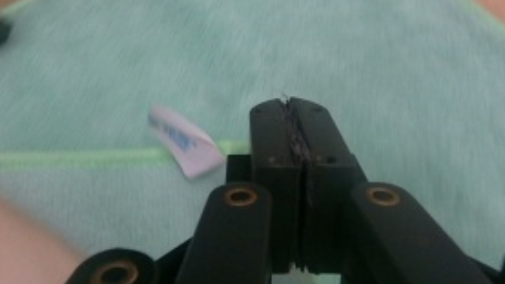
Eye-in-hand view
[INFO] the small white tag measured width (m): 0.015
[INFO] the small white tag depth (m): 0.171
